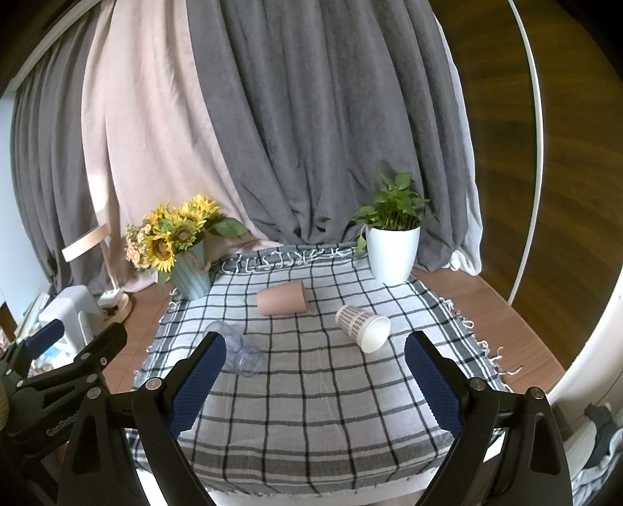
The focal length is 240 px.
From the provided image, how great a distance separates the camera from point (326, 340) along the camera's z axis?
46.4cm

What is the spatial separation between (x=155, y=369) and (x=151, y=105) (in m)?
0.705

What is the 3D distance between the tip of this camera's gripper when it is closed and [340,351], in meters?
0.333

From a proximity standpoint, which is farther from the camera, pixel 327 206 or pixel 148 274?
pixel 148 274

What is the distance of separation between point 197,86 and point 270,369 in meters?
0.787

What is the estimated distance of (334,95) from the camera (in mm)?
509

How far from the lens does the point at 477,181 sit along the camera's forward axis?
52.6 centimetres

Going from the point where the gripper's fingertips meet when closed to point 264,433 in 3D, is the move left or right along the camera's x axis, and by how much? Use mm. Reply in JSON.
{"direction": "left", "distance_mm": 78}

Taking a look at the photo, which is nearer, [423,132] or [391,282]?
[423,132]

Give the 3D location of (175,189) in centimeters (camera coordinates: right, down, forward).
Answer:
(-42.6, -23.8, 61.3)

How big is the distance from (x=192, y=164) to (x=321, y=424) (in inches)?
27.14

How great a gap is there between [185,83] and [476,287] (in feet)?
3.368

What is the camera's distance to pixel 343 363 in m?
0.409

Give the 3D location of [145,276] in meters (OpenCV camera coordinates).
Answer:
(-0.632, 0.033, 0.731)

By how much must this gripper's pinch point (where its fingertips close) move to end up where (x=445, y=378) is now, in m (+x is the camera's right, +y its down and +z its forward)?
(0.046, 0.004, -0.058)

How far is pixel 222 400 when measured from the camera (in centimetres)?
34.9

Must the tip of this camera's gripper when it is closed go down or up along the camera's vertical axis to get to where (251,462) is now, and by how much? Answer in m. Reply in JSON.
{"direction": "down", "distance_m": 0.243}

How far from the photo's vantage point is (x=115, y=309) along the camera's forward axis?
1.806 ft

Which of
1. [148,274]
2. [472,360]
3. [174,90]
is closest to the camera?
[472,360]

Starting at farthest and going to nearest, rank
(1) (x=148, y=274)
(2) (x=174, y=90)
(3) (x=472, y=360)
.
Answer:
(1) (x=148, y=274) → (2) (x=174, y=90) → (3) (x=472, y=360)

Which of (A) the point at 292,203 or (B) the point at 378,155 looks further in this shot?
(A) the point at 292,203

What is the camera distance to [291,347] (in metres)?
0.455

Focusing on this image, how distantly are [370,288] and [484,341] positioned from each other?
12.40 inches

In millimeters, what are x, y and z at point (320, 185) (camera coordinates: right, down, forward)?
(14, -222, 623)

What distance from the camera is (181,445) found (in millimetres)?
261

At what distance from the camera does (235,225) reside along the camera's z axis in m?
0.646

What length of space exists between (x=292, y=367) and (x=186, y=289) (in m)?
0.395
